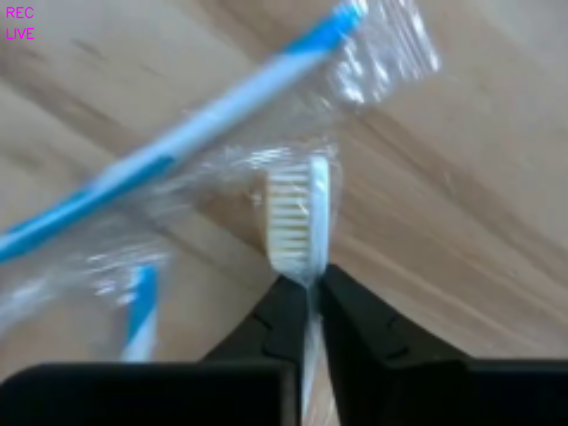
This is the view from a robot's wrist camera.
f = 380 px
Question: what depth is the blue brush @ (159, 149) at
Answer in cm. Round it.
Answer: roughly 11 cm

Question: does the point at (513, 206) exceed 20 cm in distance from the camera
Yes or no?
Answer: no

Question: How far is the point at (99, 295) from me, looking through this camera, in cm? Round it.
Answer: roughly 12 cm

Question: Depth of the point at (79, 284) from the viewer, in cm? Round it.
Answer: roughly 12 cm

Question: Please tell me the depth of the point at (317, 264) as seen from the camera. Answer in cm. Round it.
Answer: roughly 10 cm

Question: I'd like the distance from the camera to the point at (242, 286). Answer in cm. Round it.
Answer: roughly 12 cm

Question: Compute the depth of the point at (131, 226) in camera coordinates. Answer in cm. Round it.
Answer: roughly 11 cm

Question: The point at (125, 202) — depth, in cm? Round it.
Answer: roughly 11 cm

